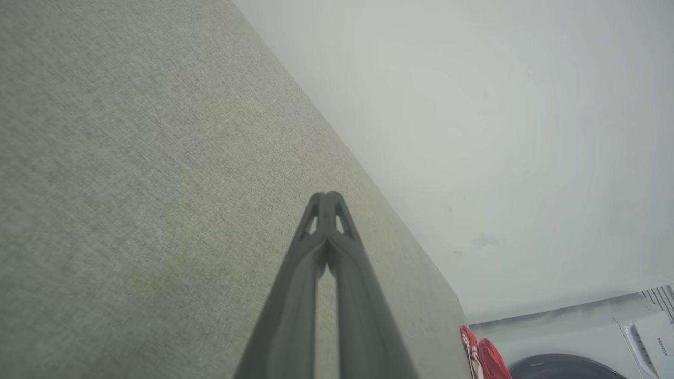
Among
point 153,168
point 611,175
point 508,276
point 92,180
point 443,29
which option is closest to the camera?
point 92,180

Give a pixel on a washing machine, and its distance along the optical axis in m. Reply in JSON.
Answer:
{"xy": [580, 341], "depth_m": 0.880}

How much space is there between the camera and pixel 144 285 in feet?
0.443

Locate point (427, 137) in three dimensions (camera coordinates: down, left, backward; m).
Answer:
(-0.113, -0.230, -0.649)

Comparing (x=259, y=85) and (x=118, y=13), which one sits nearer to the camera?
(x=118, y=13)

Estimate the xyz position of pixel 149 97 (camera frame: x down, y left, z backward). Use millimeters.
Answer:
(-59, 130, -174)

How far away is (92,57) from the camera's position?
6.03 inches

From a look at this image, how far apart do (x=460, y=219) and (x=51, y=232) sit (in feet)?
2.827

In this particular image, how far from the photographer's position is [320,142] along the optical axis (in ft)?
1.149

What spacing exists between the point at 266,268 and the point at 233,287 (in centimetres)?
3.0

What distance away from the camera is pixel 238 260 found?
18.2 cm

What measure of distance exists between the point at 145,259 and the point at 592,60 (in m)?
0.787

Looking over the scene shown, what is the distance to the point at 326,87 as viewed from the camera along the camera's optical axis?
611 mm

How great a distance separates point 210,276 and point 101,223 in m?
0.067

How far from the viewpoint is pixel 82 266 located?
0.118 meters

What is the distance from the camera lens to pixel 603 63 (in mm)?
501

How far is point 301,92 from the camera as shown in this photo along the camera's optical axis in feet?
1.230

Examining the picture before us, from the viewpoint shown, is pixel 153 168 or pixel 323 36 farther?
pixel 323 36
